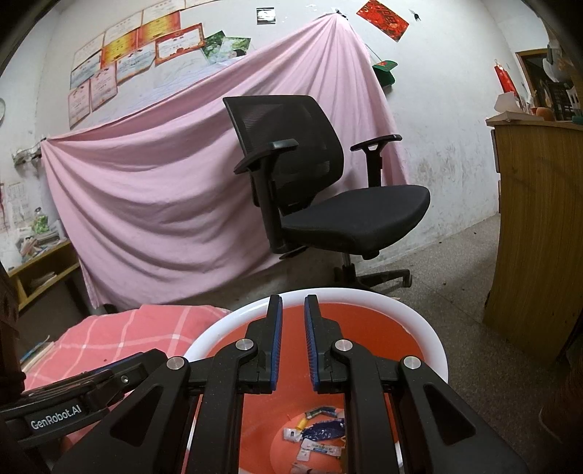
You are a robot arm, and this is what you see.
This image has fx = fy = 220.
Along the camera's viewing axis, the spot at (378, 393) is 2.0 inches out.
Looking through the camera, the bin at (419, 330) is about 7.8 inches away.
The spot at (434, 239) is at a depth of 49.4 inches.
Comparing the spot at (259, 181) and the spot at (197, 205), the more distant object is the spot at (197, 205).
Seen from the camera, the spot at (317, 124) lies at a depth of 32.9 inches.
